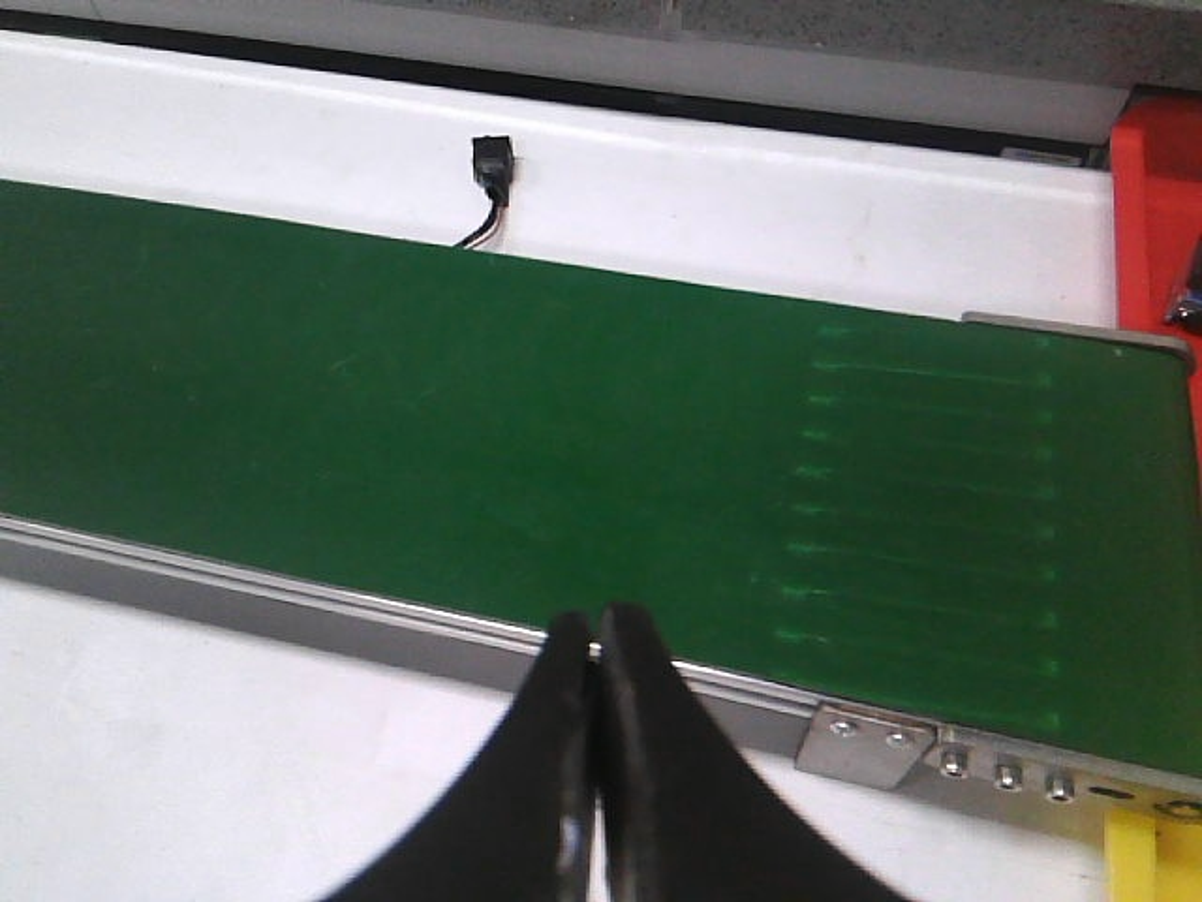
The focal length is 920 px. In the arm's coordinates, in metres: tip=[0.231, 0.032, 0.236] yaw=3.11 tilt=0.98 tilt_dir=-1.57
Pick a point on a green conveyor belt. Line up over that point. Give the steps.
Green conveyor belt: pixel (904, 512)
Going straight down, the gripper lands at: (659, 899)
Error right in the picture ≈ 0.085 m
Error up in the picture ≈ 0.109 m
Picture right, in the arm's axes = (cos(yaw), sin(yaw)) = (cos(3.11), sin(3.11)) = (-1.000, 0.032)
Picture up, in the arm's axes = (-sin(yaw), cos(yaw)) = (-0.032, -1.000)
Move = error right × picture right + error up × picture up = 0.085 × (-1.000, 0.032) + 0.109 × (-0.032, -1.000) = (-0.088, -0.106) m
Goal = tip + move = (0.231, 0.032) + (-0.088, -0.106) = (0.143, -0.074) m
Distance to move = √((-0.088)² + (-0.106)²) = 0.138 m
Lined up before moving (within 0.02 m)? 0.138 ≥ 0.02, so no
